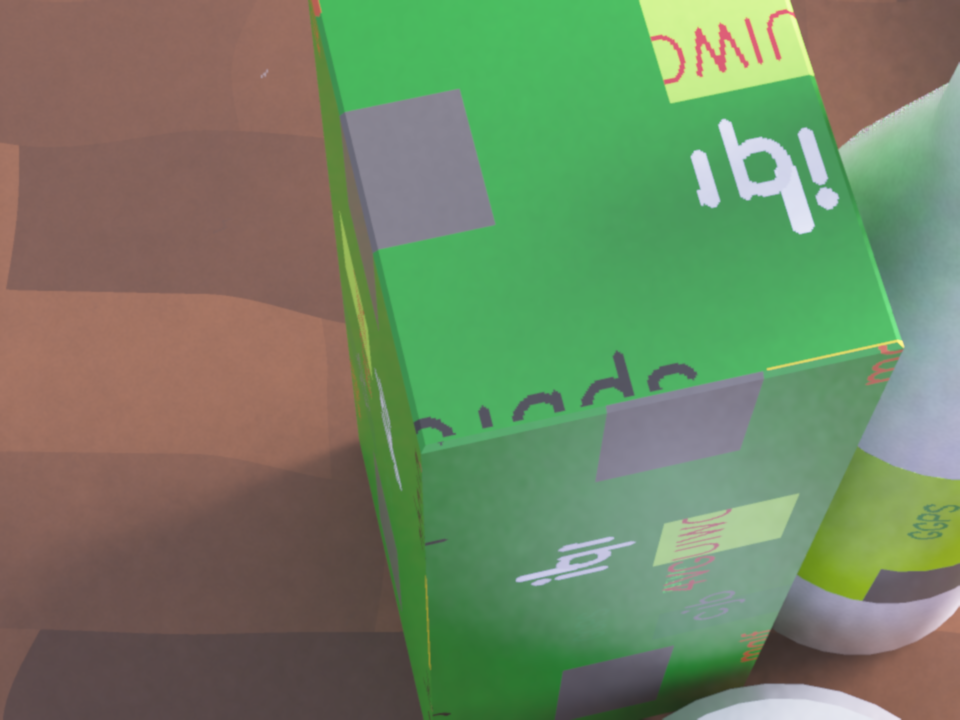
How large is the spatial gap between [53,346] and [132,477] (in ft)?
0.12

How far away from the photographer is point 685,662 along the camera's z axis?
0.45 metres

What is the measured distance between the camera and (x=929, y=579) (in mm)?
442

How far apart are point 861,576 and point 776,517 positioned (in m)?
0.08

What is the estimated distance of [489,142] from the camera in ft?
1.04

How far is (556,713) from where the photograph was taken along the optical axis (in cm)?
46.2

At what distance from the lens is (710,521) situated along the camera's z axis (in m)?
0.36

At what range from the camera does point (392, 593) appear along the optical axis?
0.50 m

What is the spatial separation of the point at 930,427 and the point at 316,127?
21.5 centimetres

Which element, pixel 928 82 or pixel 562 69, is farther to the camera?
pixel 928 82

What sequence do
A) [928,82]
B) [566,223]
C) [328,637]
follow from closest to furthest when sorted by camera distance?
[566,223] → [328,637] → [928,82]

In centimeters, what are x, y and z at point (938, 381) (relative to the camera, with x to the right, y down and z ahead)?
(7.2, 0.3, 35.9)

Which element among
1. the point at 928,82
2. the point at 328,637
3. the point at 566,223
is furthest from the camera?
the point at 928,82

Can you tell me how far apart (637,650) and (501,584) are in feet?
0.23

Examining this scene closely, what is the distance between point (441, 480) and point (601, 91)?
59 mm

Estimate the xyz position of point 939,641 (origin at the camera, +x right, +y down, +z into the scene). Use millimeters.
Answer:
(99, 61, 494)

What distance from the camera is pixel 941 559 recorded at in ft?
1.41

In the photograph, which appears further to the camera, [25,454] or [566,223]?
[25,454]

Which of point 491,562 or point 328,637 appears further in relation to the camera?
point 328,637

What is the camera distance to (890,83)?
0.55 m

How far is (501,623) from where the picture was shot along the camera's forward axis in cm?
38.9

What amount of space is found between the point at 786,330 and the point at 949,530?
0.12 m

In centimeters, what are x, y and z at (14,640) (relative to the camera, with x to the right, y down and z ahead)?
(-10.0, 6.0, 49.2)
